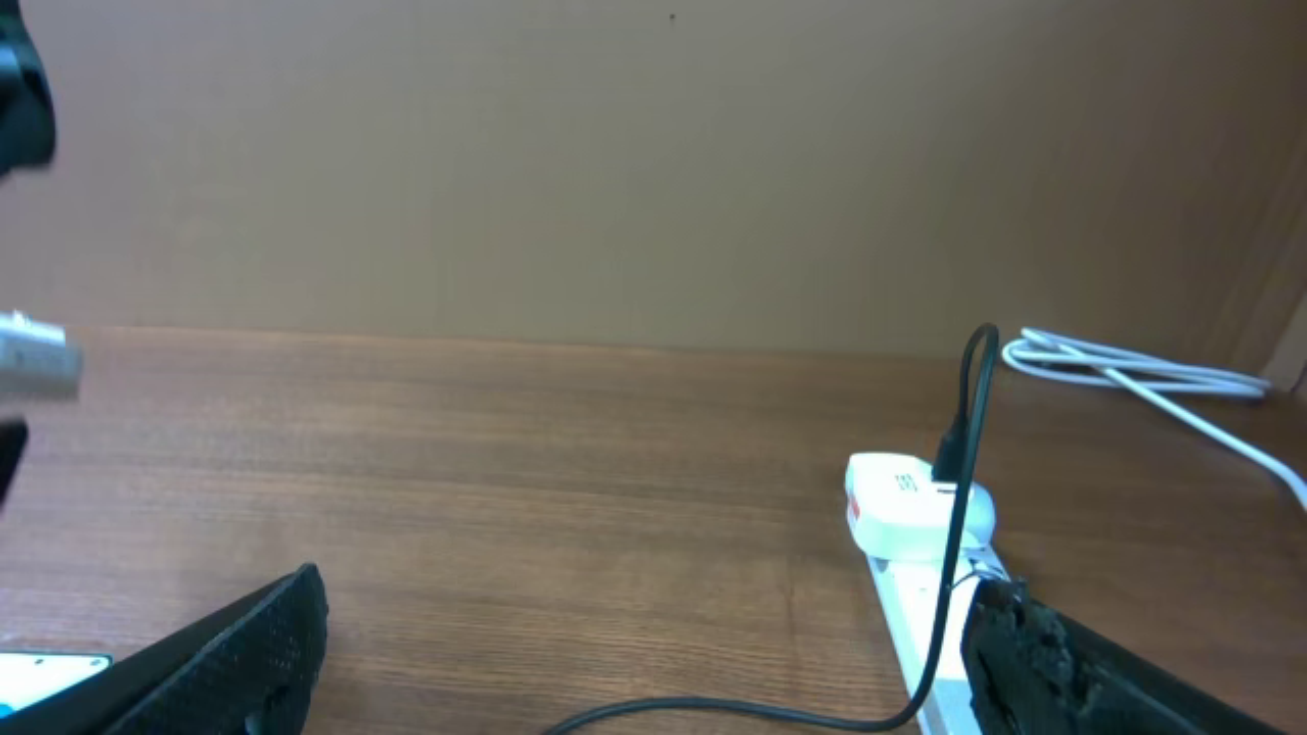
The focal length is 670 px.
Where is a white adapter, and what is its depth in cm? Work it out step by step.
Pixel: (37, 354)
Endpoints: (40, 323), (40, 395)
Apparent size = 395 - 323 = 72 px
Real size ~ 3.0 cm
Distance = focal length * real size / apparent size = 670 * 3.0 / 72 = 27.9 cm
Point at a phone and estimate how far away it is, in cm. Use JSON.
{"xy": [37, 674], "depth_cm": 29.4}
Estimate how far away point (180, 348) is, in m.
0.617
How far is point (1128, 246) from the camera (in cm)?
57.8
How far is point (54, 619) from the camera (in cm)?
32.4
